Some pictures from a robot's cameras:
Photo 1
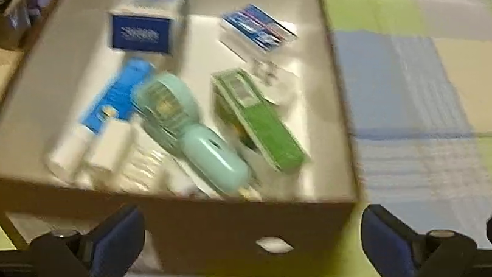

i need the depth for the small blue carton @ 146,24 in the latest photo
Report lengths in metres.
0.432 metres.
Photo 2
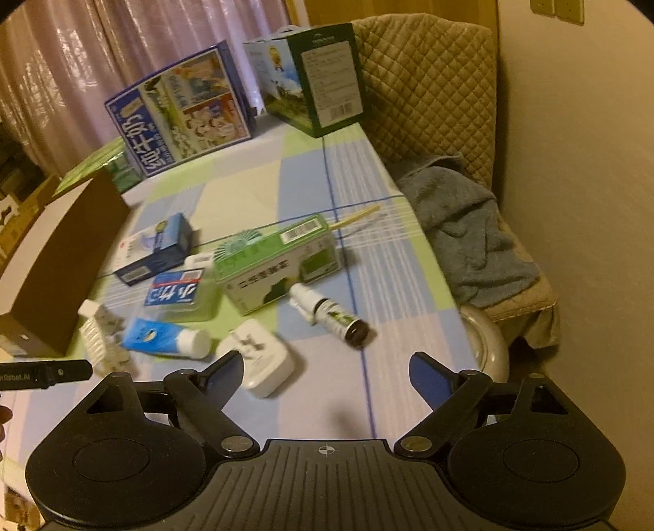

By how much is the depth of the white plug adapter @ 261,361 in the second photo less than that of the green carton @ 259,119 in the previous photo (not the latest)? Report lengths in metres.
0.137 metres.
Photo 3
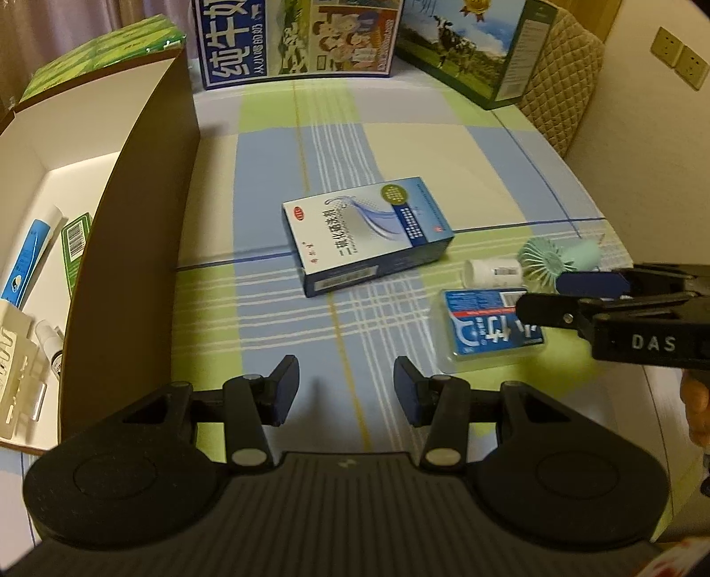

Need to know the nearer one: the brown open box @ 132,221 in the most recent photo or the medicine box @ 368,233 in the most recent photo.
The brown open box.
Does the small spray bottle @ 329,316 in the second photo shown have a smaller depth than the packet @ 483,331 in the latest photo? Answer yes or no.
No.
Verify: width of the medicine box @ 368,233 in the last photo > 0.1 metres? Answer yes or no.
No.
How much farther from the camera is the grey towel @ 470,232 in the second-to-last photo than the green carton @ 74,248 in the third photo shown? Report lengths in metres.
0.470 metres.
